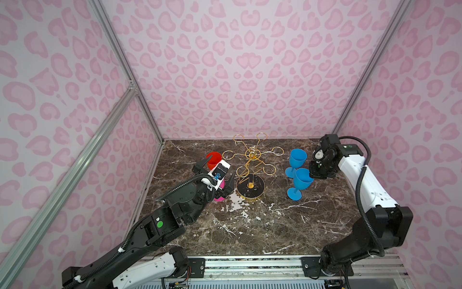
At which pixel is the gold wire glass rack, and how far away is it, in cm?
(249, 185), 96.7 cm
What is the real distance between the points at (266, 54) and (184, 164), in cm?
75.2
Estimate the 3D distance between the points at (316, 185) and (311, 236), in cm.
28.6
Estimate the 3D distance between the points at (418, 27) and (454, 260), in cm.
82.2
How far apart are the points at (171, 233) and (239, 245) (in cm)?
46.3
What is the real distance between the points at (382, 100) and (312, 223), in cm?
67.1
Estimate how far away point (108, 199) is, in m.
0.788
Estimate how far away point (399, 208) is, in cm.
43.3
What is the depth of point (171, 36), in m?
0.809
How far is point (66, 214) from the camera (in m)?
0.602
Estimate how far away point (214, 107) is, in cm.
108.5
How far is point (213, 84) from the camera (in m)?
0.979
